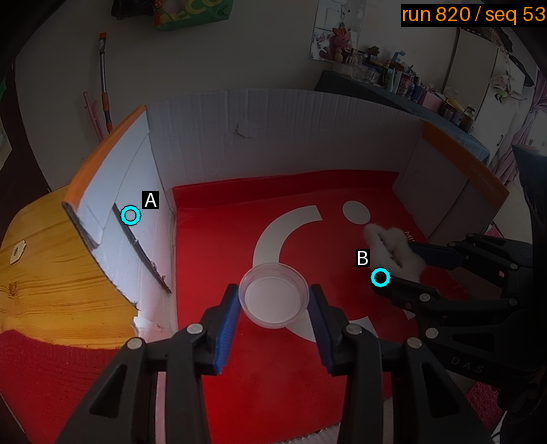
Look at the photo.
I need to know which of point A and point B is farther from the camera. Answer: Point B is the more distant one.
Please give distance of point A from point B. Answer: That's roughly 0.159 metres.
